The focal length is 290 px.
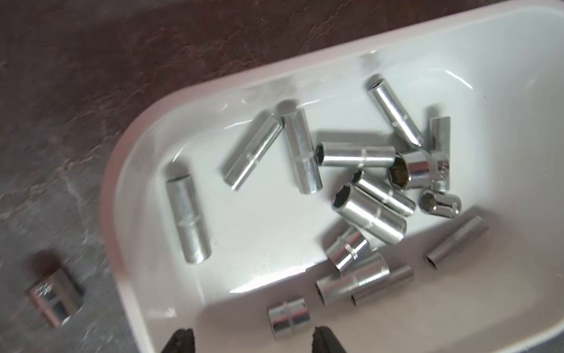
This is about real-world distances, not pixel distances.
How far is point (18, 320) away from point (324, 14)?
0.847ft

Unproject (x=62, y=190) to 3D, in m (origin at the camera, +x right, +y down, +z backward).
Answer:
(-0.130, 0.008, -0.159)

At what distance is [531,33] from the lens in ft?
0.509

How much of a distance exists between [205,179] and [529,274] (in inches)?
8.10

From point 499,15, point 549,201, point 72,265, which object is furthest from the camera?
point 549,201

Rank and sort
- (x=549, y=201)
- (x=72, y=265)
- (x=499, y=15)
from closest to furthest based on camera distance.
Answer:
1. (x=499, y=15)
2. (x=72, y=265)
3. (x=549, y=201)

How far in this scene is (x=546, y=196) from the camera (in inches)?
7.58

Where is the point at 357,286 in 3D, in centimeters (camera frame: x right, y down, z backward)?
(4.8, 6.7, -19.6)

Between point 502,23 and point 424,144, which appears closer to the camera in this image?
point 502,23

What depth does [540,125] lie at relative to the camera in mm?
184

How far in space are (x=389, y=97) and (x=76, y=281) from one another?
22.2 cm

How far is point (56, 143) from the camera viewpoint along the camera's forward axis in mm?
155

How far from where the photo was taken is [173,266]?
17.0 centimetres

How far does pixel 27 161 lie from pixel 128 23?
94 millimetres

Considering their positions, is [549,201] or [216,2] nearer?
[216,2]

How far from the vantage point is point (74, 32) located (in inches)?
5.92

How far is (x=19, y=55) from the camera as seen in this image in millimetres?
145

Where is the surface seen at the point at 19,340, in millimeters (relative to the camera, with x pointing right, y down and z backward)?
(-163, 96, -163)

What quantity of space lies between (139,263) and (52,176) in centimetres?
8.8

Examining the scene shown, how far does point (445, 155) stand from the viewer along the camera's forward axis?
198 mm

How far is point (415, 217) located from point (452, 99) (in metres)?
0.078

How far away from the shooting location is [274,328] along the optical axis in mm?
184
